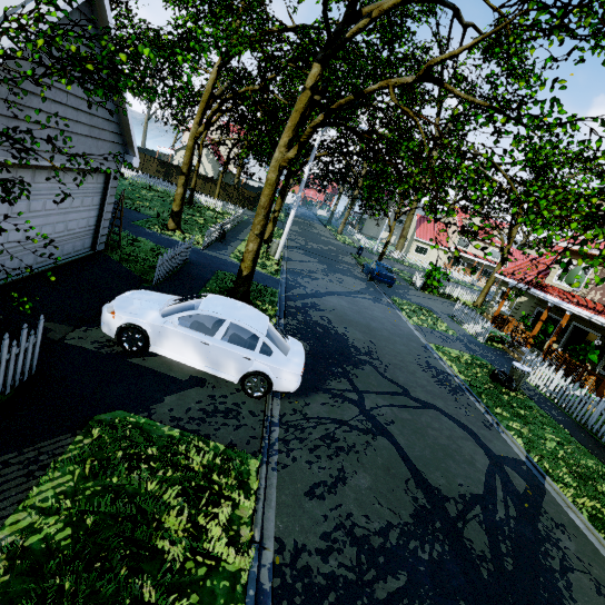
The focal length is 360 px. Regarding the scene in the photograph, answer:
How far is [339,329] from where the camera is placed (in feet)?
45.7

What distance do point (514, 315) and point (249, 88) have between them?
21.6m

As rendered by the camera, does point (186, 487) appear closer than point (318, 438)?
Yes

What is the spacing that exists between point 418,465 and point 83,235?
33.5 feet

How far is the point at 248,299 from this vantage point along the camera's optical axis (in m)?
12.5

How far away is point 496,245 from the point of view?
52914 millimetres

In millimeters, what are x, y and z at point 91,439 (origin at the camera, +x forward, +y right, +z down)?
(5163, -3105, 1992)

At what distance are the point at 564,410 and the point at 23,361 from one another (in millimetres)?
16969

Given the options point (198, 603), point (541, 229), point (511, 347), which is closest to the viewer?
point (198, 603)

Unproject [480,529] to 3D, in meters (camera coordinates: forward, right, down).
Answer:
(6.74, 3.12, 3.98)

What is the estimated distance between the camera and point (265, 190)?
11.1 m

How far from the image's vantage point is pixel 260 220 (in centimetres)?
1140

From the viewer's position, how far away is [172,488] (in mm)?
4795

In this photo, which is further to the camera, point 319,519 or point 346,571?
point 319,519

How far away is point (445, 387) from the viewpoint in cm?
1237

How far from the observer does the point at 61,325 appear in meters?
7.12

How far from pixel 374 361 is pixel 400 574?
716 cm

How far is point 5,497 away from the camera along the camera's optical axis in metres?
4.02

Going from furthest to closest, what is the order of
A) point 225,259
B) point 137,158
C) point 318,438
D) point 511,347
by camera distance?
point 511,347 → point 225,259 → point 137,158 → point 318,438

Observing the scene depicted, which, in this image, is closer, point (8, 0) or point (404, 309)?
point (8, 0)

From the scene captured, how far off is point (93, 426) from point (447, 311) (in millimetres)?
23224

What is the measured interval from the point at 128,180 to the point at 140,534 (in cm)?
3109

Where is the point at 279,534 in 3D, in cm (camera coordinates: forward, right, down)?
(515, -34, 320)
